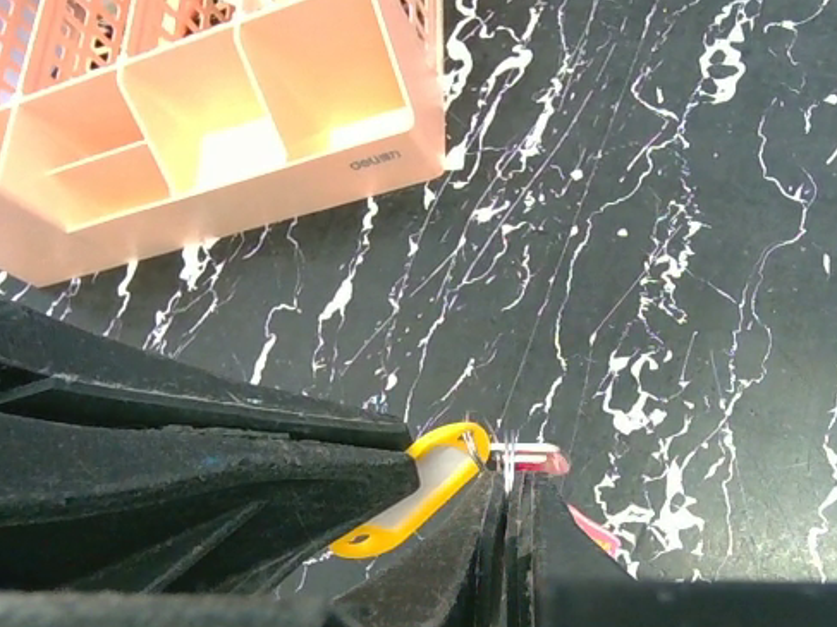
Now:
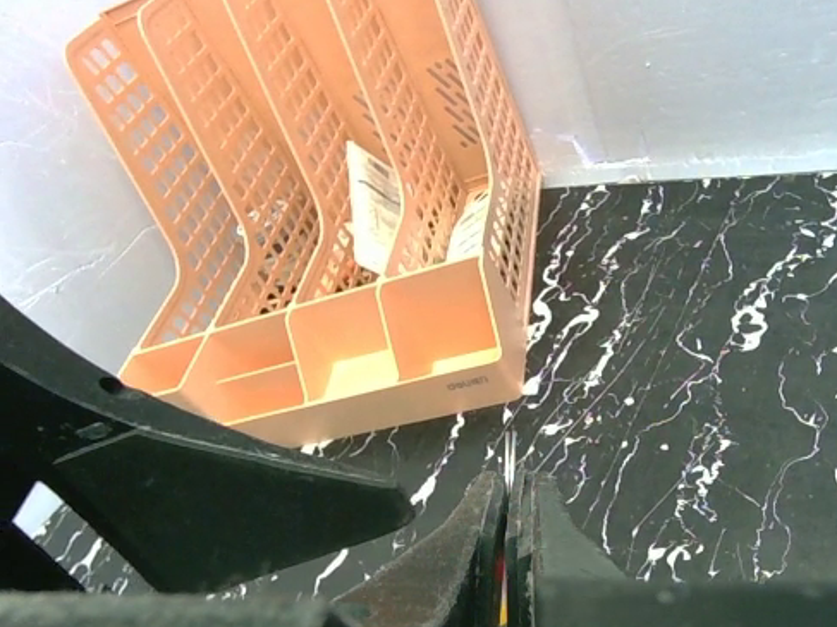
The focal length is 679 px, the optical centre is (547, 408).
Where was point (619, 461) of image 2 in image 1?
[569, 252]
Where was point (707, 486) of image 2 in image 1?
[674, 281]
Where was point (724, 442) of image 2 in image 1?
[693, 224]
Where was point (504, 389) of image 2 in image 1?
[422, 164]
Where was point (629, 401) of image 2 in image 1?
[577, 174]
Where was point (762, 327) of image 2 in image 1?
[738, 69]
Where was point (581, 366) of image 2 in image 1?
[515, 130]
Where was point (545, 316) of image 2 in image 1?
[464, 62]
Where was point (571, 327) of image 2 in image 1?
[498, 75]
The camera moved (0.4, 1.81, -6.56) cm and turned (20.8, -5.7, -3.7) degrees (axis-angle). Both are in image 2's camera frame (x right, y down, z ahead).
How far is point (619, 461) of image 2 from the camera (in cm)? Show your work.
In image 1: (569, 252)
Lens distortion: small
Without the rotation = (569, 252) rotated by (-20.8, 5.7, 3.7) degrees = (639, 505)
Shift in y = 505 − 461 = 44 px
Pixels from centre = 505 − 408 = 97 px
Depth = (focal length × move down − pixels from centre × move ahead) / shift = (679 × 1.81 − 97 × (-6.56)) / 44 = (1228.99 − (-636.32)) / 44 = 1865.31 / 44 = 42.4 cm
